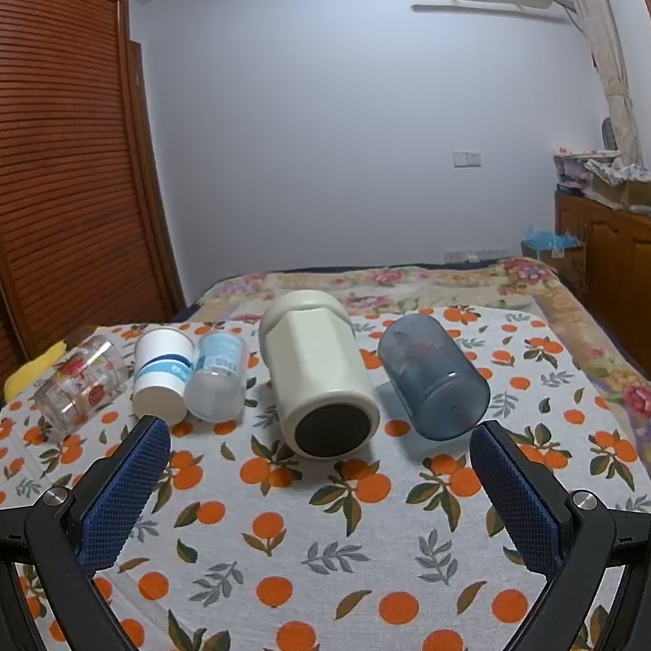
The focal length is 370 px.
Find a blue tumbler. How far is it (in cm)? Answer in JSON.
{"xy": [440, 388], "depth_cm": 24.0}
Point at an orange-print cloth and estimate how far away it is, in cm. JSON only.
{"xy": [265, 569], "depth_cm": 17.9}
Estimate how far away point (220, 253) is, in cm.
243.2
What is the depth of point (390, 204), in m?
2.132
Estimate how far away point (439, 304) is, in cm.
114.3
